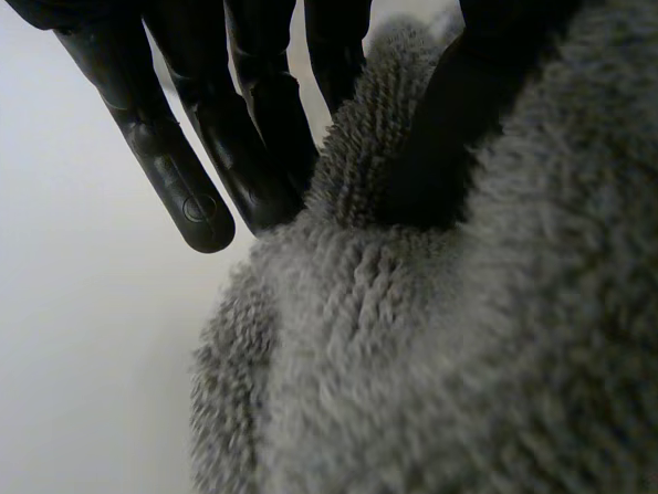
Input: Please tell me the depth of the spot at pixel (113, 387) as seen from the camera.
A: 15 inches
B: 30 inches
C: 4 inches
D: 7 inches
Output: A
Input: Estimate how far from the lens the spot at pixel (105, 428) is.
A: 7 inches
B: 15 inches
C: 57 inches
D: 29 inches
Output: B
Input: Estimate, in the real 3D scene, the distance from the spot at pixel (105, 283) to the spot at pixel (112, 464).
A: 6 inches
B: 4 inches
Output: A
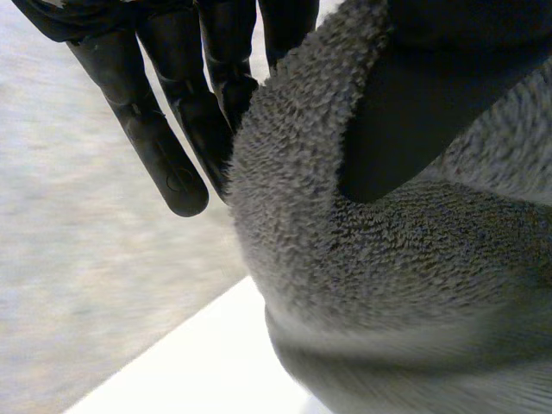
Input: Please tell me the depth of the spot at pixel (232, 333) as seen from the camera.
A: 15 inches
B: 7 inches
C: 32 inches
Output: A
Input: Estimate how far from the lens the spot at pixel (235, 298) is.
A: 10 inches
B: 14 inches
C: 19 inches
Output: C
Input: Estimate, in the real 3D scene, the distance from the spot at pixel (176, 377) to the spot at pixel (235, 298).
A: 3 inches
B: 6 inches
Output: B
